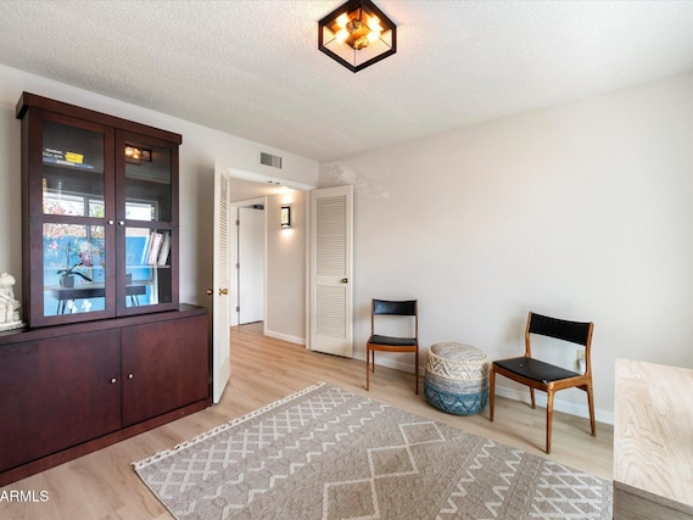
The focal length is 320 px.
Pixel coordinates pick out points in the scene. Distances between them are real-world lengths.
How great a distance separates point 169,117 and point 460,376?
330 cm

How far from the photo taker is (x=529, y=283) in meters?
2.71

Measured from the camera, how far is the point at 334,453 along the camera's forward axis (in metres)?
2.02

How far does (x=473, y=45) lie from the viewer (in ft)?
5.98

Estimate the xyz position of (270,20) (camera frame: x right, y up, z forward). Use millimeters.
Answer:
(-387, 1232, 1650)

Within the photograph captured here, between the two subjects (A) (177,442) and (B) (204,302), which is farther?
(B) (204,302)

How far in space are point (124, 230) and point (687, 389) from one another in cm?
317

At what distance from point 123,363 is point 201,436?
0.73 m

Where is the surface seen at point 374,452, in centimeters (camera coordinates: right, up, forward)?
(18, -122, 203)

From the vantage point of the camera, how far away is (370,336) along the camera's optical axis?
11.1 ft

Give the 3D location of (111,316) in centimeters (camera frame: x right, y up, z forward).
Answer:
(-161, -38, 222)

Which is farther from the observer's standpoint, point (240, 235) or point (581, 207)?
point (240, 235)

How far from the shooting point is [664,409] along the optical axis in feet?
3.47

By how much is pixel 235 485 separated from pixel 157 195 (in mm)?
2098

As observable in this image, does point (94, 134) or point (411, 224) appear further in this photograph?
point (411, 224)

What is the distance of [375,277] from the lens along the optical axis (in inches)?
146

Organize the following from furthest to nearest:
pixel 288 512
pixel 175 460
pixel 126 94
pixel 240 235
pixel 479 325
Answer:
pixel 240 235, pixel 479 325, pixel 126 94, pixel 175 460, pixel 288 512

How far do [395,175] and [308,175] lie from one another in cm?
119

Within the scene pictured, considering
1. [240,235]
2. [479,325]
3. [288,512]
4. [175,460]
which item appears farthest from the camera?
[240,235]

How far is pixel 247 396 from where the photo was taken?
9.29 feet

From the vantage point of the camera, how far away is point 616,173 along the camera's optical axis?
2.33m

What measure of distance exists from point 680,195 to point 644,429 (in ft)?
6.68

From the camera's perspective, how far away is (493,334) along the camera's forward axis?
2.87 meters
